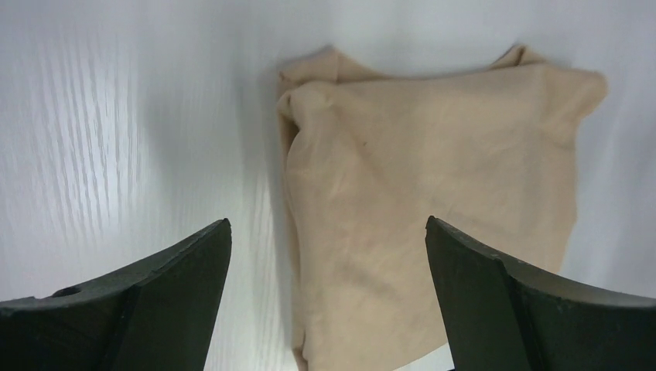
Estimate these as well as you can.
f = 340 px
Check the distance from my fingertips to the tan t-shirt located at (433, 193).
5.4 in

